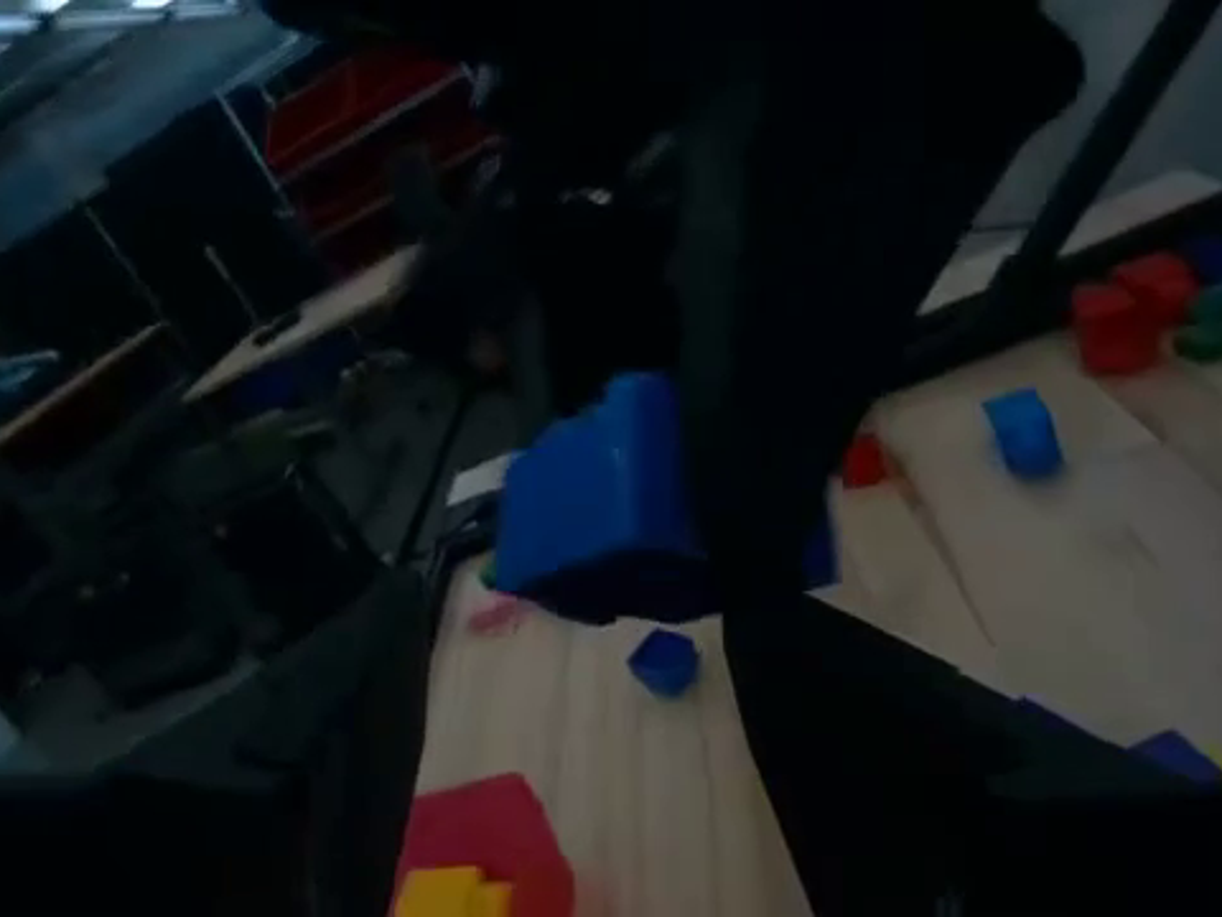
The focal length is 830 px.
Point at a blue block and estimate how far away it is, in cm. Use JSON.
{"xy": [1017, 411], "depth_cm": 51.8}
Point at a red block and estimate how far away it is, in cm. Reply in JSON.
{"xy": [1159, 278], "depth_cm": 56.5}
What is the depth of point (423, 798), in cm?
45.0
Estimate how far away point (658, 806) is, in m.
0.455
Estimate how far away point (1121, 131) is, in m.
0.559
